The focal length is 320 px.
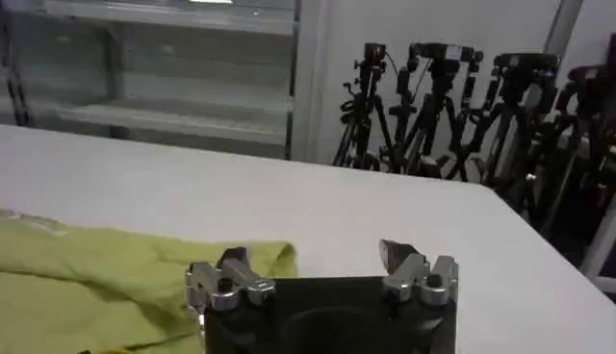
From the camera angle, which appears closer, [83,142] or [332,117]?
[83,142]

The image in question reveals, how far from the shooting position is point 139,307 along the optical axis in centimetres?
27.7

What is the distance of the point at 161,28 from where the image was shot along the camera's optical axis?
4.524ft

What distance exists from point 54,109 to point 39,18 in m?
0.305

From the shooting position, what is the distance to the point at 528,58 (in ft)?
3.469

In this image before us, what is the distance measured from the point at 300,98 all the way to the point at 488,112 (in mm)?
765

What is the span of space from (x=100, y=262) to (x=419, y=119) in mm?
1130

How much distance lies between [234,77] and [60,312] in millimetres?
1291

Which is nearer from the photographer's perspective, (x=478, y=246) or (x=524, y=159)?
(x=478, y=246)

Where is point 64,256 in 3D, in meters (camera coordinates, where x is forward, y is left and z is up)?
(0.324, 0.254, -0.075)

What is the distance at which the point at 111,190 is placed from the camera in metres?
0.483

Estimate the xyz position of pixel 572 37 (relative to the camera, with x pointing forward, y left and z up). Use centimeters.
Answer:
(139.9, -115.5, 64.8)

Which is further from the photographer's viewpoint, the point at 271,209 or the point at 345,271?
the point at 271,209

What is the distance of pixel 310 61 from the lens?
136.0cm

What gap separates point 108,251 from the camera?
0.336 meters

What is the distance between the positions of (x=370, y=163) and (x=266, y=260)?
2.970ft

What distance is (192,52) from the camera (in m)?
1.397

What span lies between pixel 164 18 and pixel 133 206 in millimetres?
855

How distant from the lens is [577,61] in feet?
4.705

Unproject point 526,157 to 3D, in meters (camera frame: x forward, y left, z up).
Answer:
(1.102, -0.747, 0.090)

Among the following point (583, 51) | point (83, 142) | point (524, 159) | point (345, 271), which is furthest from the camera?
point (583, 51)

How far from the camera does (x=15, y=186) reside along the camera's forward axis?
47.0cm

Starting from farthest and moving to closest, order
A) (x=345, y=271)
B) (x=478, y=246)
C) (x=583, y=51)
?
(x=583, y=51) → (x=478, y=246) → (x=345, y=271)
